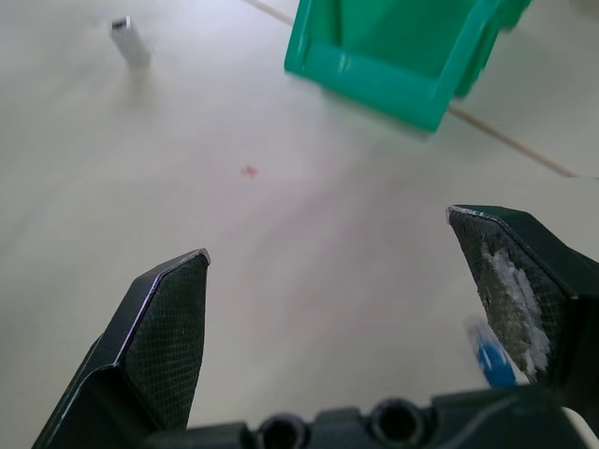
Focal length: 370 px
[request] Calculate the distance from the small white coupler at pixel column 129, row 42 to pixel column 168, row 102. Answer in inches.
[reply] about 3 inches
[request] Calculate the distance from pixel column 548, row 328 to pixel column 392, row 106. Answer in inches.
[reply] about 7 inches
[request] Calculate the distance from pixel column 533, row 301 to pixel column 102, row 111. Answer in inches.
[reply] about 12 inches
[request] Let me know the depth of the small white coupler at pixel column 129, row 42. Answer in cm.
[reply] about 31 centimetres
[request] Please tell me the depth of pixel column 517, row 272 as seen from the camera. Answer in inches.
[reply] about 3 inches
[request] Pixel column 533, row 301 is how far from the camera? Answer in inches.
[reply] about 3 inches
